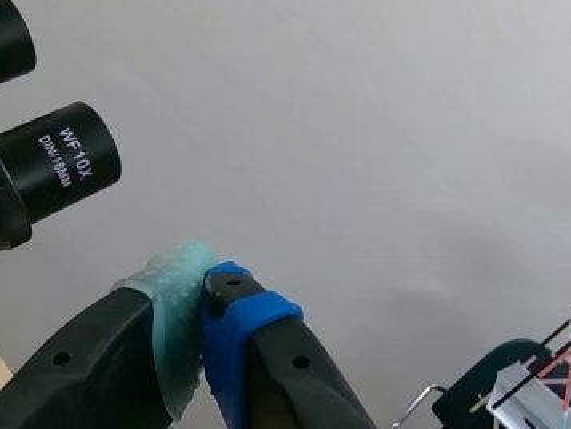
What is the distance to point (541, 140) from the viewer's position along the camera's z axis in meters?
1.08

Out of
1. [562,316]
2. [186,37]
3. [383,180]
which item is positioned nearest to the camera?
[186,37]

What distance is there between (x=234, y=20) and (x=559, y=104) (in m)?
0.54

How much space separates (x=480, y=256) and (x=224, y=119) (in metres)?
0.55

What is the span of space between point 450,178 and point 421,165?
6.0cm

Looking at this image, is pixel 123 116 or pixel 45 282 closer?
pixel 123 116

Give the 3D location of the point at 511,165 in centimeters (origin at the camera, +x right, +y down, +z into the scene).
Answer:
(38.7, -8.2, 110.4)

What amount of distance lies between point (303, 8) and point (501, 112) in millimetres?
369

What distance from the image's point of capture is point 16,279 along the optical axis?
116.3cm

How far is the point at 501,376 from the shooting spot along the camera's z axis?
39.31 inches

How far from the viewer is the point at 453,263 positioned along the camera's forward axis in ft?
3.96

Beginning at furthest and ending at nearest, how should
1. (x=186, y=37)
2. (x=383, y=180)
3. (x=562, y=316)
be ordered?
(x=562, y=316) > (x=383, y=180) > (x=186, y=37)

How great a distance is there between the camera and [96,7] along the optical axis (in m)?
0.93

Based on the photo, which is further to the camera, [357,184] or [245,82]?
[357,184]

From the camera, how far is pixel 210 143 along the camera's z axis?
1.05m

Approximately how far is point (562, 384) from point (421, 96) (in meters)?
0.50

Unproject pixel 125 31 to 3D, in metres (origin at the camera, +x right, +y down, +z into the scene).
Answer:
(-0.238, -0.271, 0.948)

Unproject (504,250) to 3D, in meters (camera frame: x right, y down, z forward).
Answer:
(0.413, 0.069, 1.196)

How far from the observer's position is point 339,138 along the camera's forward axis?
1061 millimetres

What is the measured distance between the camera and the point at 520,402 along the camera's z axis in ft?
3.13

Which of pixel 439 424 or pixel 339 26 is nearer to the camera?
pixel 339 26

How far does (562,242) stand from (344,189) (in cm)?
43.4

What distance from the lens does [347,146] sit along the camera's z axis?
1.07 meters
